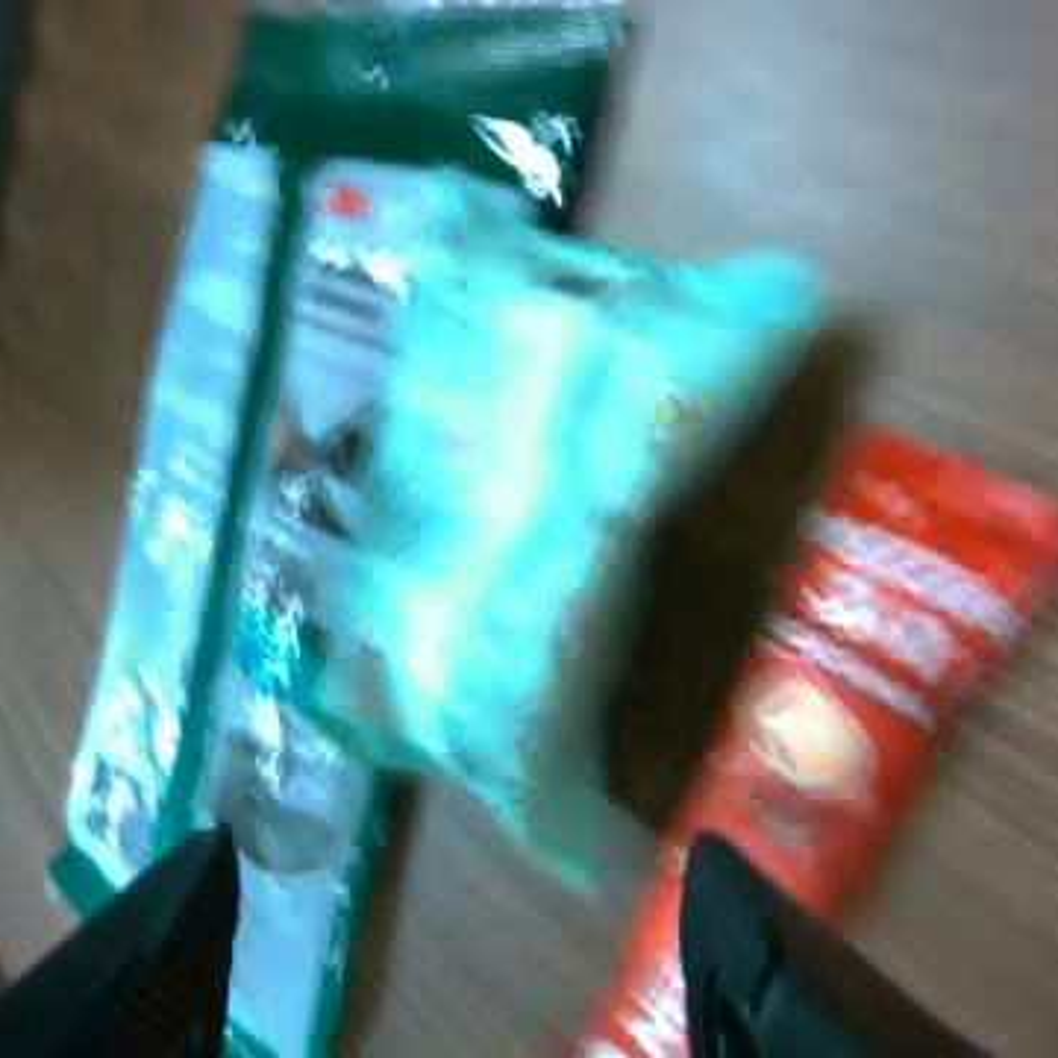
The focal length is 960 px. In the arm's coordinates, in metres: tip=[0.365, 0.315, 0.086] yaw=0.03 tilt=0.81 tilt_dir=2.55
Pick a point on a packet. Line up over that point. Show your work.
Packet: at (941, 553)
Where the gripper would land: (792, 738)
Error right in the picture ≈ 0.023 m
Error up in the picture ≈ 0.031 m
Picture right, in the arm's axes = (cos(yaw), sin(yaw)) = (cos(0.03), sin(0.03)) = (1.000, 0.030)
Picture up, in the arm's axes = (-sin(yaw), cos(yaw)) = (-0.030, 1.000)
Move = error right * picture right + error up * picture up = 0.023 * (1.000, 0.030) + 0.031 * (-0.030, 1.000) = (0.022, 0.032) m
New position = tip + move = (0.365, 0.315) + (0.022, 0.032) = (0.387, 0.347) m
Length of the move = sqrt(0.022^2 + 0.032^2) = 0.039 m
Lined up to begin with (within 0.02 m)? 0.039 >= 0.02, so no
